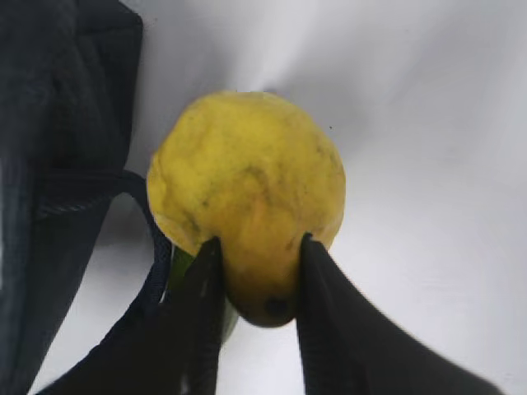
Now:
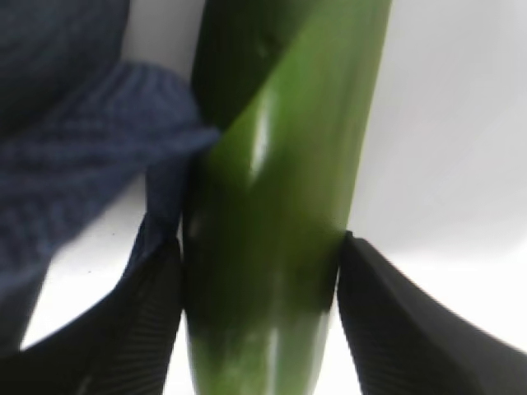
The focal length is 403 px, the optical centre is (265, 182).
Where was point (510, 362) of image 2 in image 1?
on the gripper
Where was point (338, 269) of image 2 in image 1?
on the gripper
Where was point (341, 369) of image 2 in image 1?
[258, 344]
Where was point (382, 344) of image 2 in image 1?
on the gripper
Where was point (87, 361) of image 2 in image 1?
on the gripper
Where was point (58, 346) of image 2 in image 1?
on the gripper
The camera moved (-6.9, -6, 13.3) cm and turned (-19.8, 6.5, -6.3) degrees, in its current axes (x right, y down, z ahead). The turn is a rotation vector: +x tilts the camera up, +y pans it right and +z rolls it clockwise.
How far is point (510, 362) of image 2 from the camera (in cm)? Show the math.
In image 1: it moves with the camera, so can't triangulate
Depth ≈ 6.3 cm
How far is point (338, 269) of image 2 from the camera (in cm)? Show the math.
In image 1: it moves with the camera, so can't triangulate
Depth ≈ 11.7 cm
